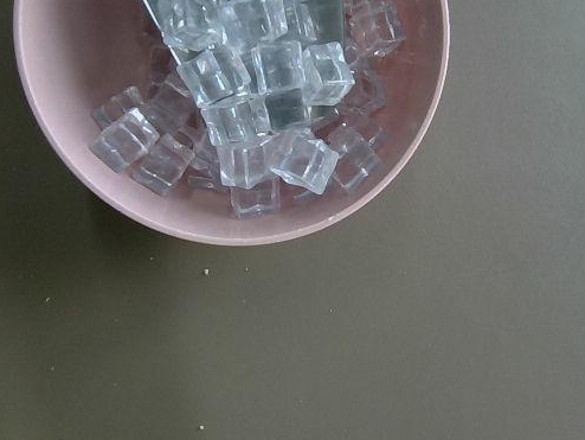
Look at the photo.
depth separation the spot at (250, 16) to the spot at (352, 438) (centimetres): 11.1
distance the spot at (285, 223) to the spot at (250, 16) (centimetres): 10.0
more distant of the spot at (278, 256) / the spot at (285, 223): spot at (278, 256)
